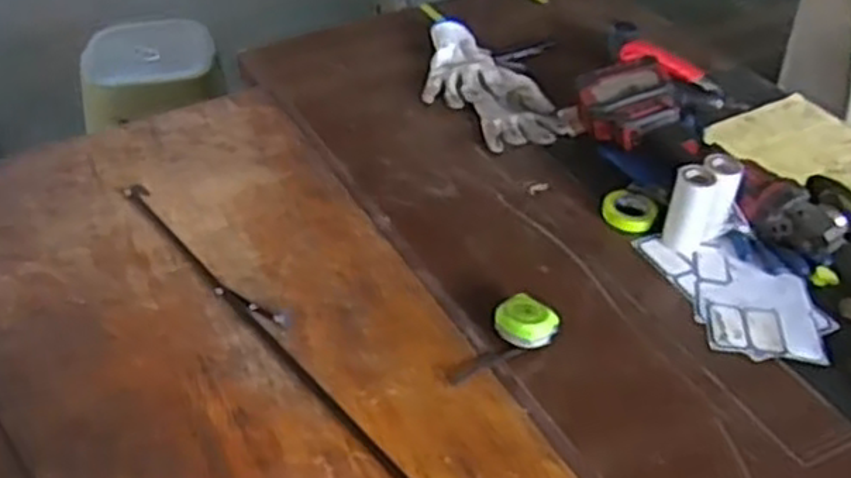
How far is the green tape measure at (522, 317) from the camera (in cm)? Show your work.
Opposite edges: (496, 306), (553, 339)
Physical span ≈ 7.0 cm
Apparent span = √((553 - 496)² + (339 - 306)²) = 66 px
Focal length ≈ 920 px
Distance = focal length · physical span / apparent span = 920 · 7.0 / 66 = 97.6 cm
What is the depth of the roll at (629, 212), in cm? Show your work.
Opposite edges: (600, 211), (659, 211)
Physical span ≈ 7.4 cm
Apparent span = 659 - 600 = 59 px
Distance = focal length · physical span / apparent span = 920 · 7.4 / 59 = 115.4 cm
